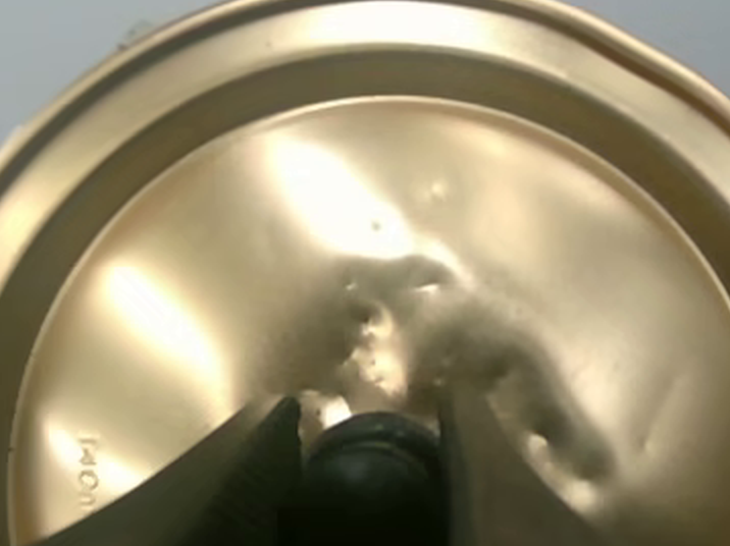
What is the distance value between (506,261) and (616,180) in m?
0.025

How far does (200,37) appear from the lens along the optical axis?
0.136 metres

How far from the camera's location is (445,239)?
0.140 meters

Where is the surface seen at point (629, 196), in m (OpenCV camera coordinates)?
(0.047, -0.014, 0.136)

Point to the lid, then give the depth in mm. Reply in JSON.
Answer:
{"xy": [461, 214], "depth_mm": 140}

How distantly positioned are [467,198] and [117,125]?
6.2cm

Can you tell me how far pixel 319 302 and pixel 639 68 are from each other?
68 mm

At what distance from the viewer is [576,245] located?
0.137 meters

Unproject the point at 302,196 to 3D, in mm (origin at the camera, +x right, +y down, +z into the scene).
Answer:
(-11, -14, 143)

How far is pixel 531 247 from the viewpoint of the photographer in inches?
5.44

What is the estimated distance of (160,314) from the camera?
0.147 m

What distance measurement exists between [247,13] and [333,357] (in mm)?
61

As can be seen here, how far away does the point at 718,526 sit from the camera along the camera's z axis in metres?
0.132

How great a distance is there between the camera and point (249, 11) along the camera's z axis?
135 millimetres

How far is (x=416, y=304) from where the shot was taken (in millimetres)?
140
